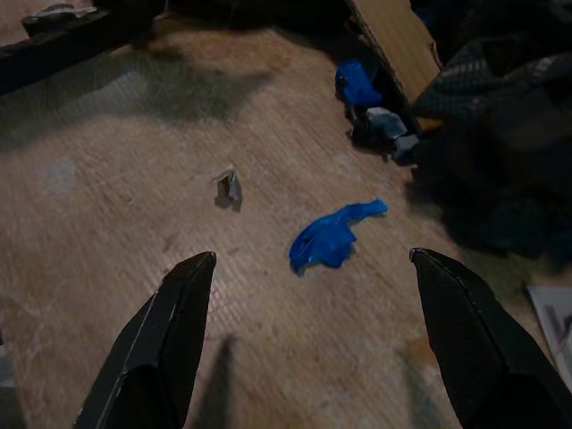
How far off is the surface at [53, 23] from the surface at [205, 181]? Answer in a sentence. The vector from the surface at [205, 181] to the surface at [53, 23] has a length of 14.8 centimeters.
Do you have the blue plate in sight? No
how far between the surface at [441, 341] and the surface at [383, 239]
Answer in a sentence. In the real scene, the surface at [441, 341] and the surface at [383, 239] are separated by 8.5 centimeters, point to point.
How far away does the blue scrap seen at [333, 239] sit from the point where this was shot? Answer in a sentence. In camera coordinates, the blue scrap seen at [333, 239] has a depth of 16.2 centimeters.
